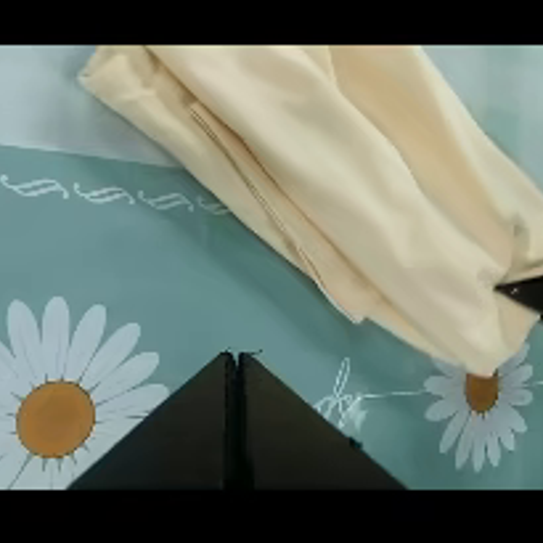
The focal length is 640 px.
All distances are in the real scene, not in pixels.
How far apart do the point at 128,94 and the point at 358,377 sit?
22.5cm

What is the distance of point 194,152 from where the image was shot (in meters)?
0.338

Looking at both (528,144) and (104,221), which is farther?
(528,144)

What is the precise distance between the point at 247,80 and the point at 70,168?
0.100 m

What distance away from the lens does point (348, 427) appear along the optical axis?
0.409 meters

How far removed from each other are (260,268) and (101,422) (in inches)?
4.96

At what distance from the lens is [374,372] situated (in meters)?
0.423

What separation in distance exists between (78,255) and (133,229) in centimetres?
3.3

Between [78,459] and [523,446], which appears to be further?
[523,446]

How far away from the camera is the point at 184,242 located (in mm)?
351

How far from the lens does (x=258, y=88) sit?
322mm

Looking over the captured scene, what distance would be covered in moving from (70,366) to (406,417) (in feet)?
0.770

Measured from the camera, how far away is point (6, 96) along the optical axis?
0.301 meters

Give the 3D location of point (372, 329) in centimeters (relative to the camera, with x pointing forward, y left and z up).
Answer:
(42.3, -6.6, -3.9)

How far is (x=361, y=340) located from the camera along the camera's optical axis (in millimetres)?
418

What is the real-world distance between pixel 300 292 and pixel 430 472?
0.546 feet

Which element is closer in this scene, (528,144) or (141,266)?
(141,266)

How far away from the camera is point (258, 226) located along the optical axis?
363 mm

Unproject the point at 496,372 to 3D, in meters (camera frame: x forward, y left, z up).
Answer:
(0.488, -0.170, -0.076)

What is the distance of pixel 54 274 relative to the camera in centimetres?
31.0

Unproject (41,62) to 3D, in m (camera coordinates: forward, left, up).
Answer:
(0.310, 0.114, 0.103)
